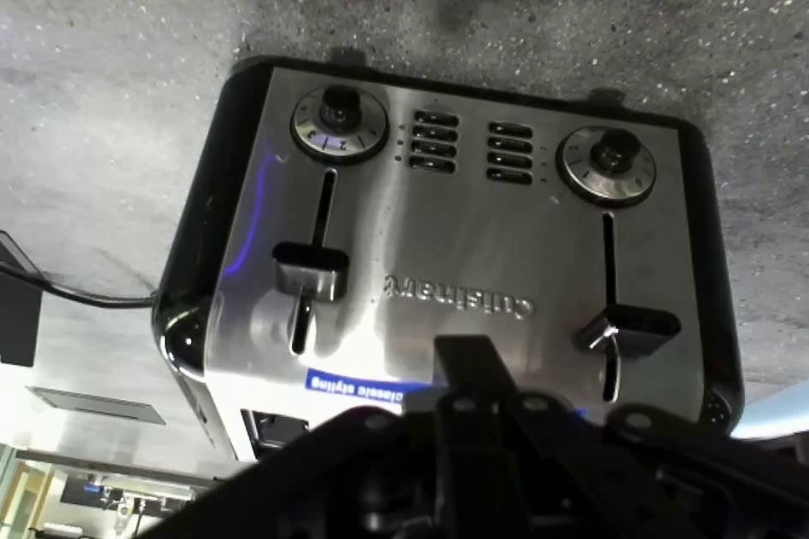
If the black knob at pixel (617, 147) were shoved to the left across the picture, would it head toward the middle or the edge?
the middle

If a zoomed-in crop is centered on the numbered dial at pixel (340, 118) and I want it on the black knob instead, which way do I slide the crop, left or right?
right

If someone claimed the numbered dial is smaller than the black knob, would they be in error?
yes

